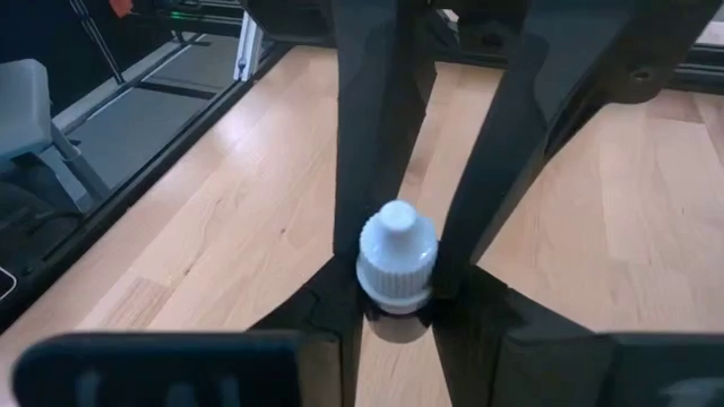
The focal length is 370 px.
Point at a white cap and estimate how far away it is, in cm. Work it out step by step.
Location: (398, 239)
Endpoints: (360, 251), (434, 262)
Apparent span = √((434 - 360)² + (262 - 251)²) = 75 px
Actual span ≈ 1.6 cm
Depth = focal length × actual span / apparent span = 370 × 1.6 / 75 = 7.9 cm
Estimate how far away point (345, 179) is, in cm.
8.5
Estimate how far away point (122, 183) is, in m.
0.330
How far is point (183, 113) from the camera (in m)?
1.723
